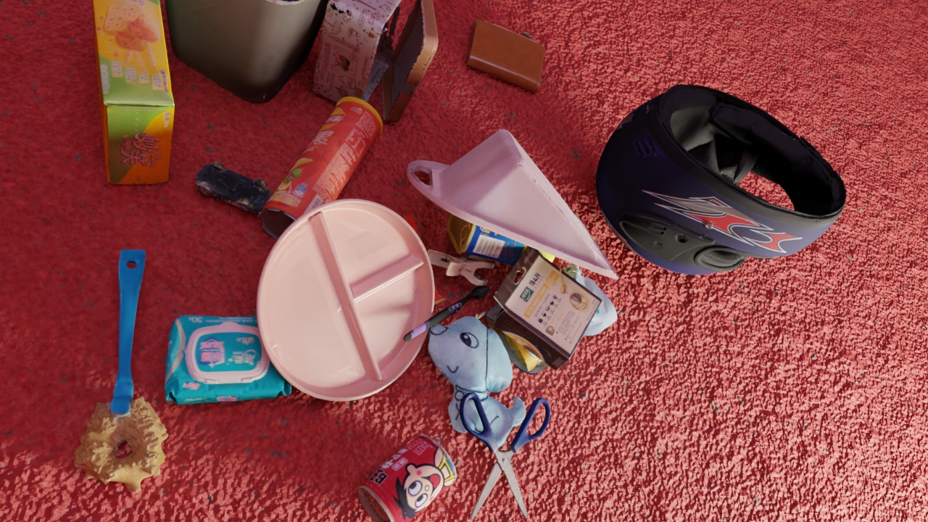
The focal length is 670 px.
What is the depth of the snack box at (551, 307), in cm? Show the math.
Endpoints: (503, 281), (582, 337)
Actual size ≈ 12.7 cm
Size in pixels = √((582 - 503)² + (337 - 281)²) = 97 px
Depth = focal length × actual size / size in pixels = 670 × 12.7 / 97 = 87.7 cm
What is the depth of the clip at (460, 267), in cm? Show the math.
Endpoints: (427, 253), (494, 267)
Actual size ≈ 9.0 cm
Size in pixels = √((494 - 427)² + (267 - 253)²) = 68 px
Depth = focal length × actual size / size in pixels = 670 × 9.0 / 68 = 88.7 cm
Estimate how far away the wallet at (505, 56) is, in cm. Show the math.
Endpoints: (470, 42), (542, 69)
Actual size ≈ 13.0 cm
Size in pixels = √((542 - 470)² + (69 - 42)²) = 77 px
Depth = focal length × actual size / size in pixels = 670 × 13.0 / 77 = 113.1 cm
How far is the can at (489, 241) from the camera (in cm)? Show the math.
Endpoints: (446, 228), (519, 257)
Actual size ≈ 10.7 cm
Size in pixels = √((519 - 446)² + (257 - 228)²) = 79 px
Depth = focal length × actual size / size in pixels = 670 × 10.7 / 79 = 90.7 cm
